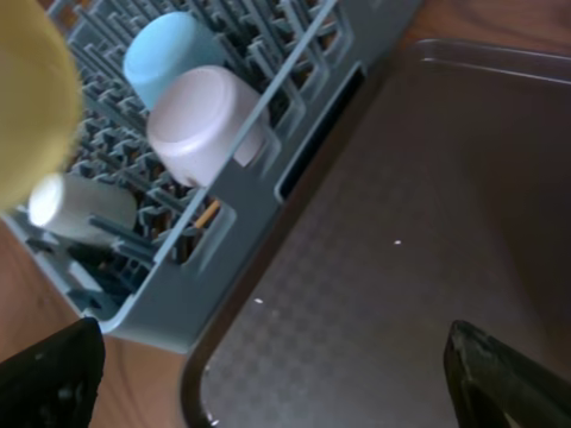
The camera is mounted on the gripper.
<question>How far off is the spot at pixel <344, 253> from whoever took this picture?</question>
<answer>325 mm.</answer>
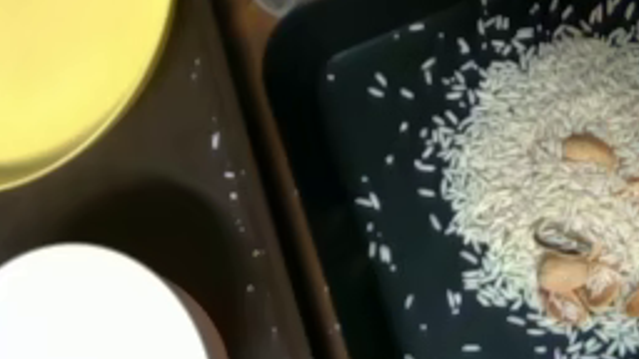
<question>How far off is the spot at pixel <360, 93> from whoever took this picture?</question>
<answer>336 mm.</answer>
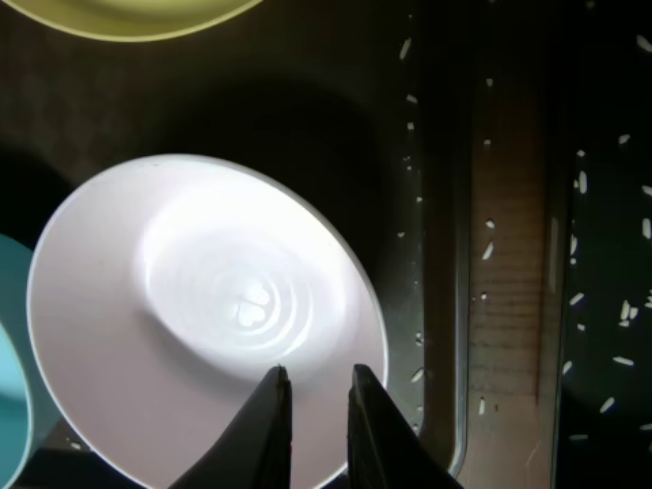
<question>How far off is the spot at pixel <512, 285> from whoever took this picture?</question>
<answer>162 mm.</answer>
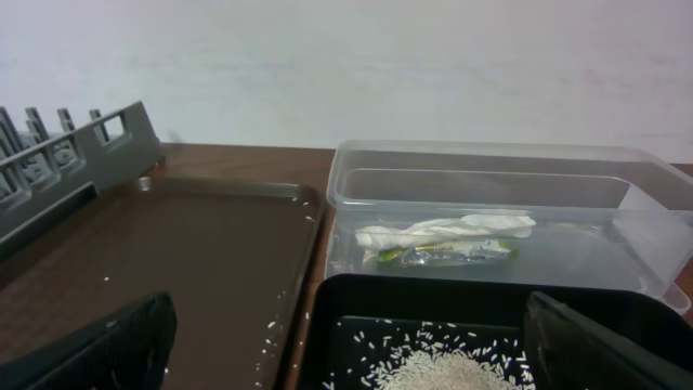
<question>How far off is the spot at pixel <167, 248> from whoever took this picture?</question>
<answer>379 mm.</answer>
